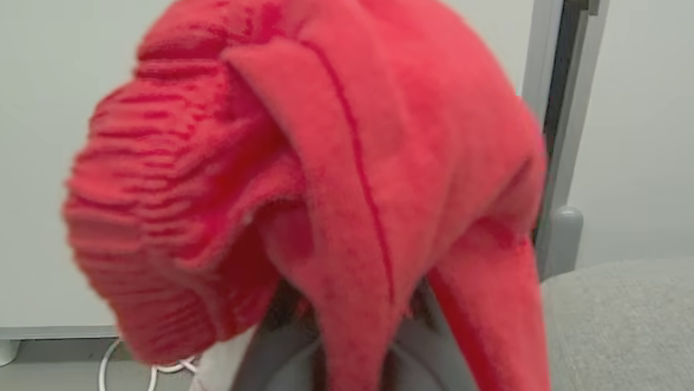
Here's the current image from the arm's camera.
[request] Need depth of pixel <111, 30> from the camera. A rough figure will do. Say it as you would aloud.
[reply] Fifty-nine centimetres.
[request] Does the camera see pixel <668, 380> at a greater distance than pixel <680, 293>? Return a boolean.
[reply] False
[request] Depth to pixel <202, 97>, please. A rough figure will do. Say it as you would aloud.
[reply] Eight centimetres.
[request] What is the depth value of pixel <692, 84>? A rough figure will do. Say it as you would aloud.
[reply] Sixty-two centimetres.
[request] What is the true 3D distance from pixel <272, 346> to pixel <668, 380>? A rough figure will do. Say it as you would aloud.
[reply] Thirty centimetres.
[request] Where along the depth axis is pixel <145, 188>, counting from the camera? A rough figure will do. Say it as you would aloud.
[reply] Seven centimetres.
